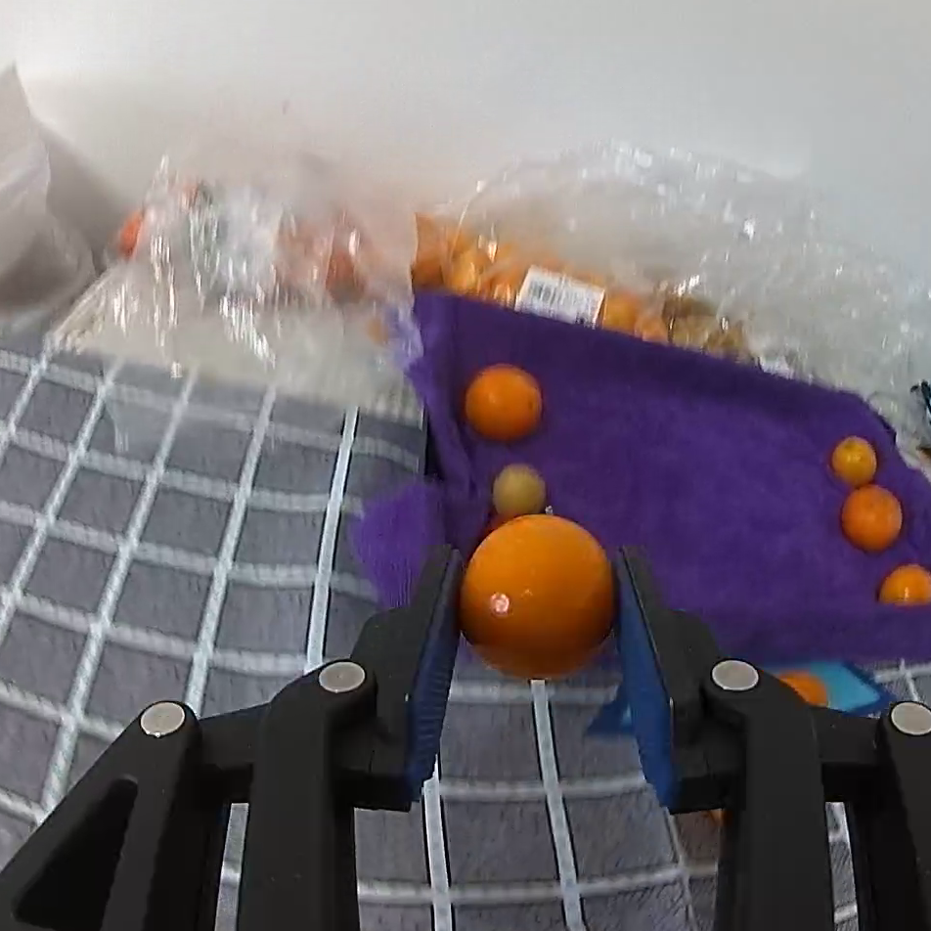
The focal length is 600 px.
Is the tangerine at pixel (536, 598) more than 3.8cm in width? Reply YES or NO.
NO.

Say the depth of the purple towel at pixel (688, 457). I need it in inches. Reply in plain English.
The range from the camera to the purple towel at pixel (688, 457) is 13.9in.

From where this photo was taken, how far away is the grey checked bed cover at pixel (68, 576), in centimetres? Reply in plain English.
The grey checked bed cover at pixel (68, 576) is at a depth of 17.5cm.

